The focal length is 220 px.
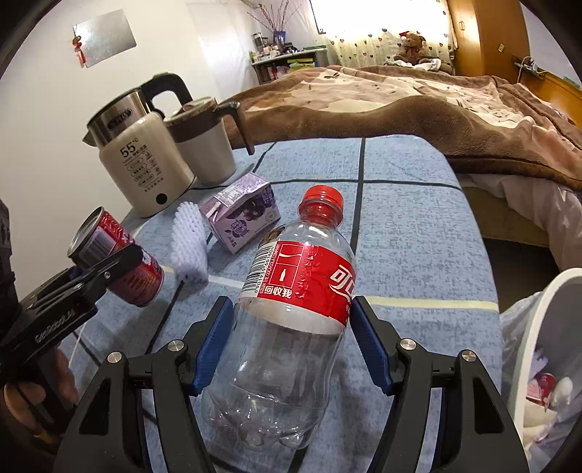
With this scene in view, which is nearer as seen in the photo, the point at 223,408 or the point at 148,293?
the point at 223,408

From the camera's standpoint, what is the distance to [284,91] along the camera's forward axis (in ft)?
2.863

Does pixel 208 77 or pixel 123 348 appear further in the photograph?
pixel 208 77

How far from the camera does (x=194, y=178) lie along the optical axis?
382mm

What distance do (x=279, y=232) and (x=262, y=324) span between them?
0.048m

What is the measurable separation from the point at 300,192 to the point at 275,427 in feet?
0.785

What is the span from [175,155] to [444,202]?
15.97 inches

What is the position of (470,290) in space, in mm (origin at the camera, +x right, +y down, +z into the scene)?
(146, 37, 135)

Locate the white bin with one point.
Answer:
[542, 349]

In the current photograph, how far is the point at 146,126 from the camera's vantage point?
0.261 m

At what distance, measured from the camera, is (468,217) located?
182mm

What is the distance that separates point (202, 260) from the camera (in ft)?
0.667

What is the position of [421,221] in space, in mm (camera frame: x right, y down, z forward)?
(130, -23, 193)

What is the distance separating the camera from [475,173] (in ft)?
1.121

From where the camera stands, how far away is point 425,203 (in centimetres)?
20.7

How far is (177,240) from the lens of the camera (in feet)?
0.670

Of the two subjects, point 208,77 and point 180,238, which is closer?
point 180,238

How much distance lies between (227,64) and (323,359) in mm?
2258
